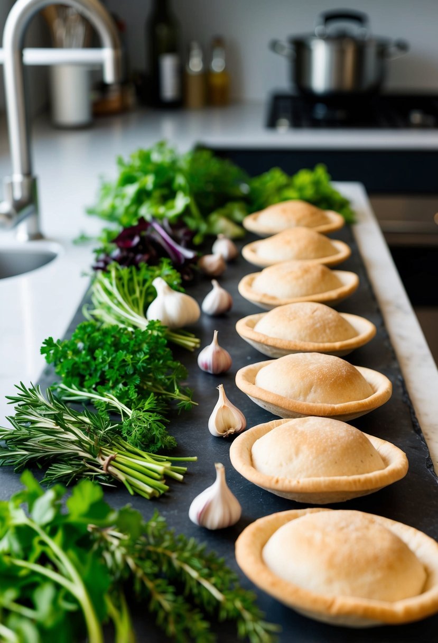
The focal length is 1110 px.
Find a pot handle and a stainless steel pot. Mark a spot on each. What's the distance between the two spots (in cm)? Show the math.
Pot handle: at (339, 17), depth ≈ 242.5 cm
Stainless steel pot: at (339, 56), depth ≈ 233.6 cm
Offset across the image ≈ 10.8 cm
Depth offset = 242.5 − 233.6 = 8.9 cm
Distance = √(offset across the image² + depth offset²) = √(10.8² + 8.9²) = 14.0 cm
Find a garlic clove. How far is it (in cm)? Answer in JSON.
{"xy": [216, 504], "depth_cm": 109.8}
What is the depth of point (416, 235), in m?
2.273
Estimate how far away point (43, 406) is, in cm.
120.2
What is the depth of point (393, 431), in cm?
123.5
